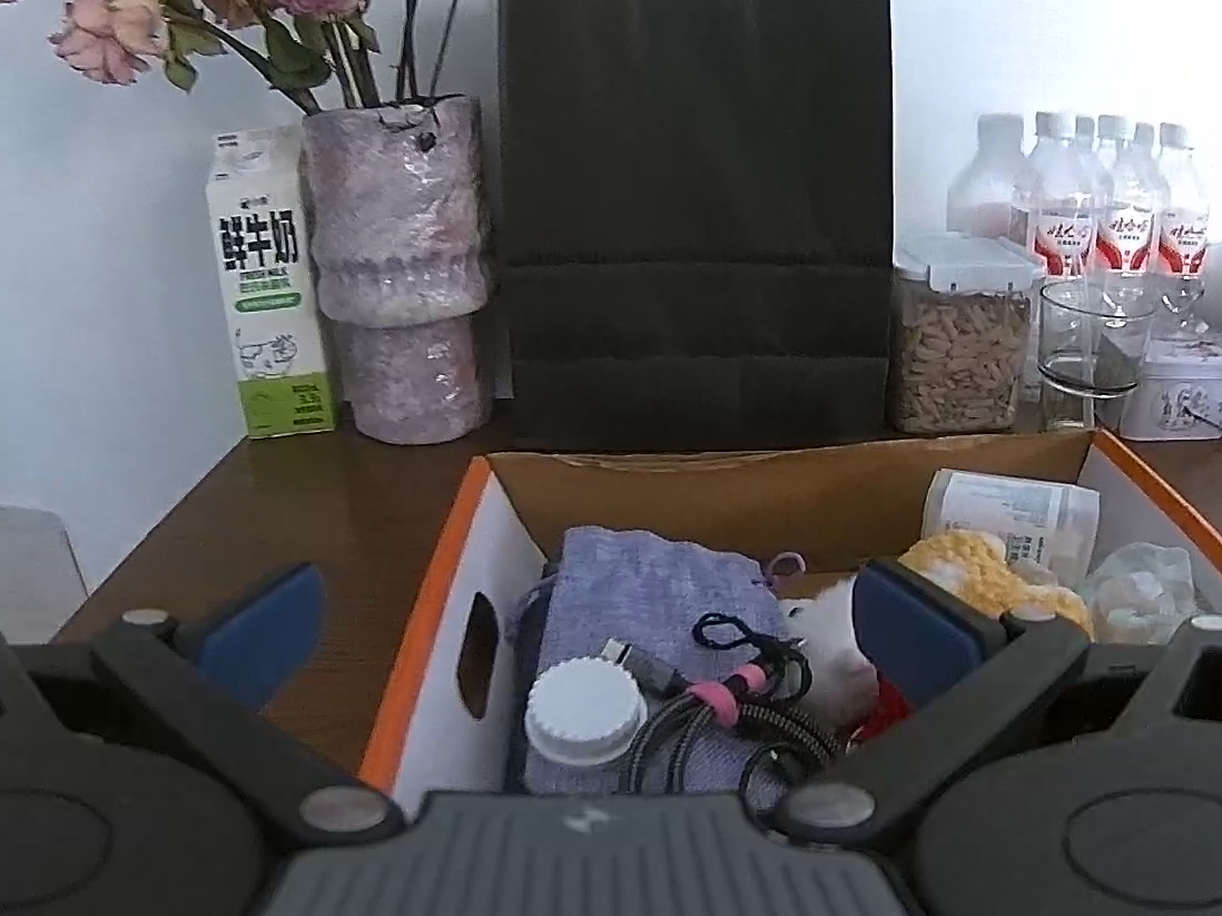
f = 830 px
**If the gripper fingers can only open to 0.059 meters, is the mauve vase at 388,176 narrow enough to fit between them?**
No

**The black paper bag at 698,116 is the target. Which way does the mauve vase have to move in the image to reach it, right or left?**
Right

**Using the black paper bag at 698,116 as the anchor, say whether the milk carton at 253,190 is right or left of it in the image.**
Left

